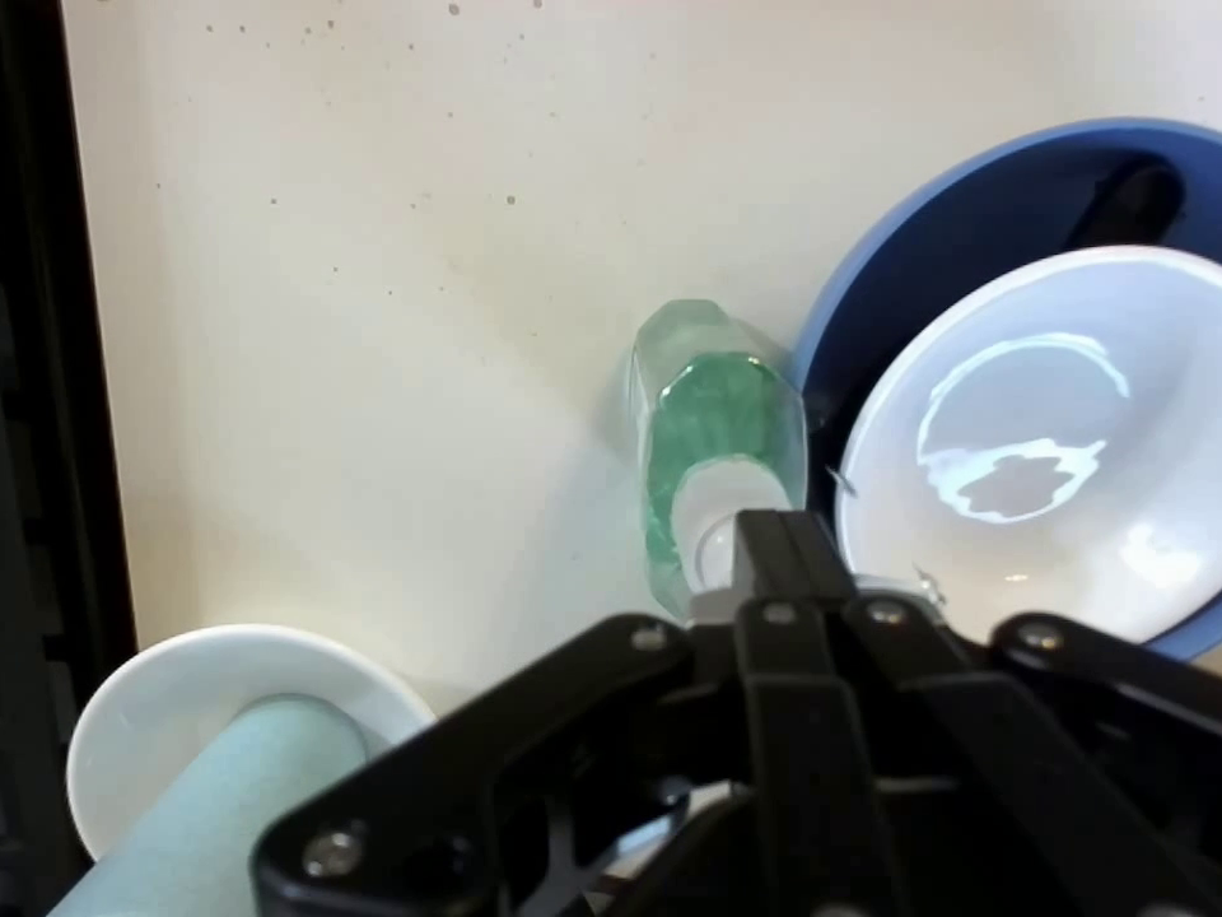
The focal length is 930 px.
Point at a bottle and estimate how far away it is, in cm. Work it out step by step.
Position in the image: (728, 408)
Edge pixels: (640, 465), (806, 442)
Apparent size = √((806 - 640)² + (465 - 442)²) = 168 px
True size ≈ 4.2 cm
Depth = focal length × true size / apparent size = 930 × 4.2 / 168 = 23.2 cm
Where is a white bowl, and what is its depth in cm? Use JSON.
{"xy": [1077, 433], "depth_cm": 29.8}
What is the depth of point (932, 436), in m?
0.289
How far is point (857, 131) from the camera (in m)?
0.301
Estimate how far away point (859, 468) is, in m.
0.268
